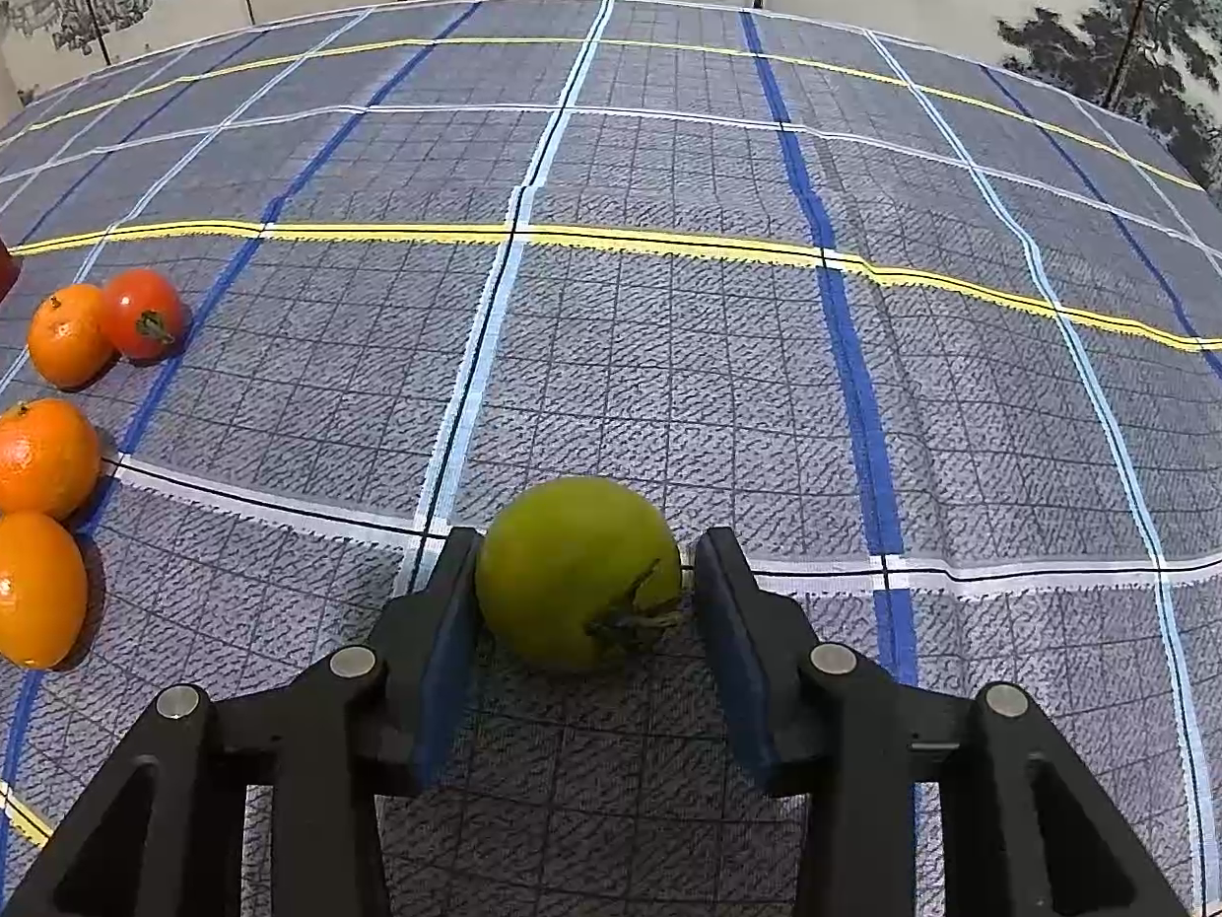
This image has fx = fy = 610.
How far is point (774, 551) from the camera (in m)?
0.13
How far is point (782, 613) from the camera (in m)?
0.09
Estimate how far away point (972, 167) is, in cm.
24.8
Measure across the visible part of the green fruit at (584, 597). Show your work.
Real size ≈ 3.4 cm
Endpoints: (546, 482), (606, 661)
Size in the image = √((606 − 546)² + (661 − 482)²) = 189 px
